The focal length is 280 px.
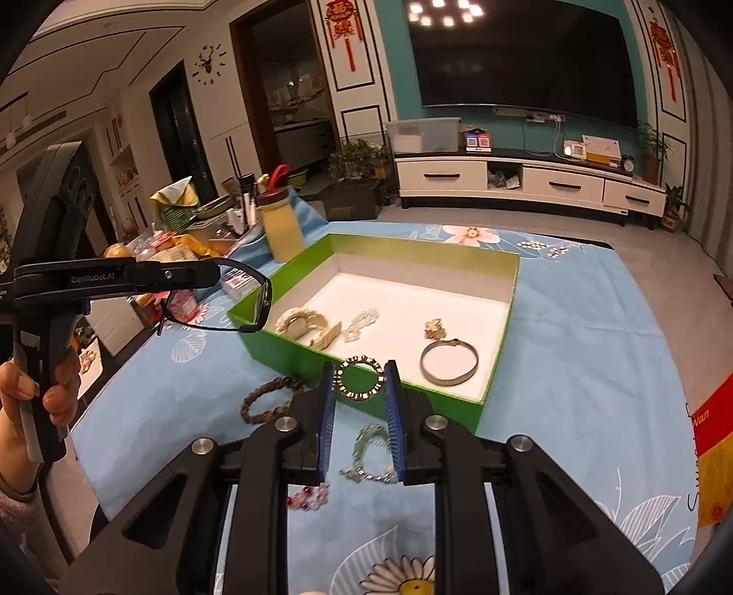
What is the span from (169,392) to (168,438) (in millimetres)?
78

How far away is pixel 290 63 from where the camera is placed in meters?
3.143

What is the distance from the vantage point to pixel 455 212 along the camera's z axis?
1.764m

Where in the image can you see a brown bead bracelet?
(268,398)

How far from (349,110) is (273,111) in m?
2.141

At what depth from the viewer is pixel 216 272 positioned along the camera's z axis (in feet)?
0.582

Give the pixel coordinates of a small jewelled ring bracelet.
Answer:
(360, 379)

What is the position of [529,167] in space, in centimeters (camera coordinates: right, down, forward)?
(104.7, -81.7, 139.7)

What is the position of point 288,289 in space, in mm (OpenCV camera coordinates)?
(-100, -12, 374)

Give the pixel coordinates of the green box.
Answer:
(441, 407)

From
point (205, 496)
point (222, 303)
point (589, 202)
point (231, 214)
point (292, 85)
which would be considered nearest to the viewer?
point (205, 496)

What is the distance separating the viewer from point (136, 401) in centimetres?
29.0

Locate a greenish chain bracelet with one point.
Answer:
(374, 453)

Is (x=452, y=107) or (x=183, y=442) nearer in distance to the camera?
(x=183, y=442)

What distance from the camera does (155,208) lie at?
54.2 centimetres

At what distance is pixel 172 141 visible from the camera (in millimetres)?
2800

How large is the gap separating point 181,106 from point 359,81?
108.38 inches

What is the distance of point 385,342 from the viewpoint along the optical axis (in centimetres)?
31.7

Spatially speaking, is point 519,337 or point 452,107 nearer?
point 519,337

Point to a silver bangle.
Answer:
(450, 363)

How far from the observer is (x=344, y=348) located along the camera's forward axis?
0.321 meters

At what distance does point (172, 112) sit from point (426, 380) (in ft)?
14.723
